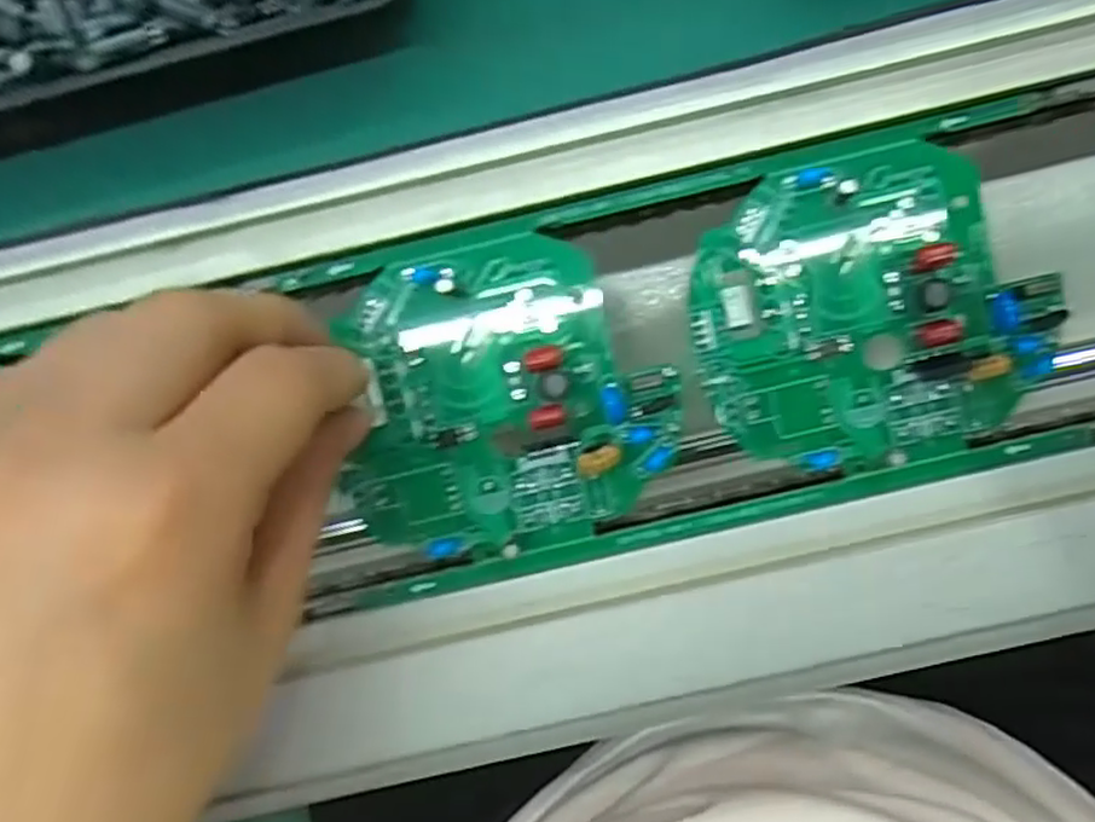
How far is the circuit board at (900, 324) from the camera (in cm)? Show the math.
Edge pixels: (687, 300), (1065, 300)
Physical size ≈ 10.1 cm
Size in the image = 1065 - 687 = 378 px
Focal length ≈ 790 px
Distance = focal length × physical size / size in the image = 790 × 10.1 / 378 = 21.1 cm
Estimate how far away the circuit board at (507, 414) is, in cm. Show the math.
Edge pixels: (350, 456), (671, 456)
Physical size ≈ 8.8 cm
Size in the image = 671 - 350 = 321 px
Distance = focal length × physical size / size in the image = 790 × 8.8 / 321 = 21.7 cm
